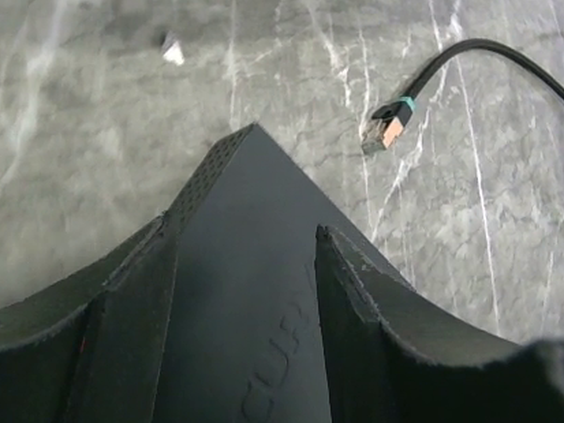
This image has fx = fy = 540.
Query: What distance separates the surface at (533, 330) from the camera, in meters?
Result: Around 0.331 metres.
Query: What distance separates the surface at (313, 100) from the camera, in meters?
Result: Around 0.245 metres.
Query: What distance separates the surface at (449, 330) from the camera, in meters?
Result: Around 0.078 metres.
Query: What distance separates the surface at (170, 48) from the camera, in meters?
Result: Around 0.197 metres.
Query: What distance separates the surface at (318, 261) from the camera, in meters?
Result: Around 0.143 metres.
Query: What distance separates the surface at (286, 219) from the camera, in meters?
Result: Around 0.184 metres.
